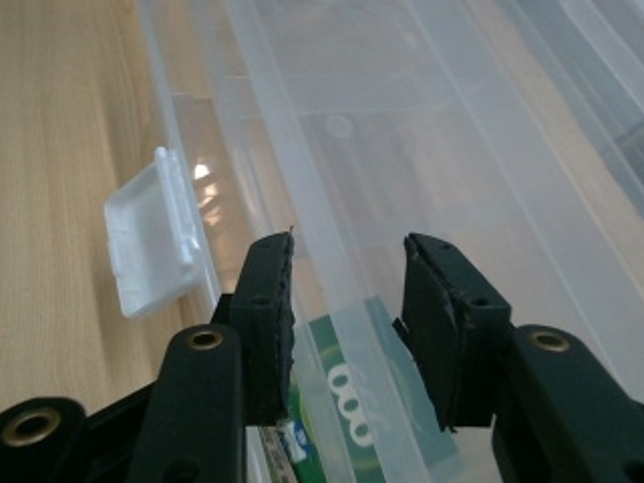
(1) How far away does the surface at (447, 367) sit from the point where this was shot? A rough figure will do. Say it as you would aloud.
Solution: Eight centimetres
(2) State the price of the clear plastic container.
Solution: I can't tell its price from the photo.
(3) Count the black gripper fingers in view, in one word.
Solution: Two
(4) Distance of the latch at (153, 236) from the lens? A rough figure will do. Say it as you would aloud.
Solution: Twenty centimetres
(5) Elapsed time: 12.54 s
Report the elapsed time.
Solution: 12.54 s
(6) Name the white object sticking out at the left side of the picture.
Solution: A plastic latch
